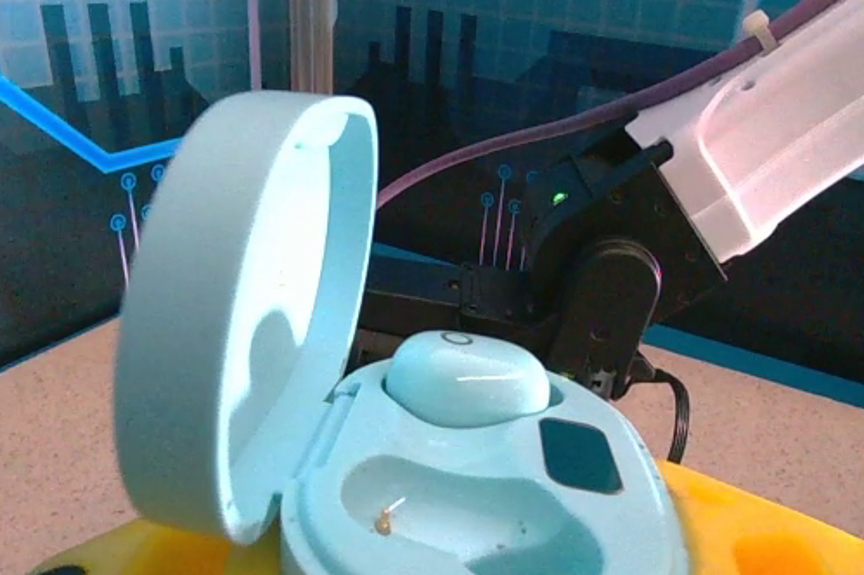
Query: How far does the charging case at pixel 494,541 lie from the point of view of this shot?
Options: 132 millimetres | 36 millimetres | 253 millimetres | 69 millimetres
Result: 69 millimetres
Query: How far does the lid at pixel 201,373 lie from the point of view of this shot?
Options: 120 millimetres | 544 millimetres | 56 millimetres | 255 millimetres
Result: 56 millimetres
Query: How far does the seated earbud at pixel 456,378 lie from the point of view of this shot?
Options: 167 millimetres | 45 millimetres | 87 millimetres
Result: 87 millimetres
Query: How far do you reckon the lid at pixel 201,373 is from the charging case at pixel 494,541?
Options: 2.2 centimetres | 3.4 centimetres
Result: 3.4 centimetres
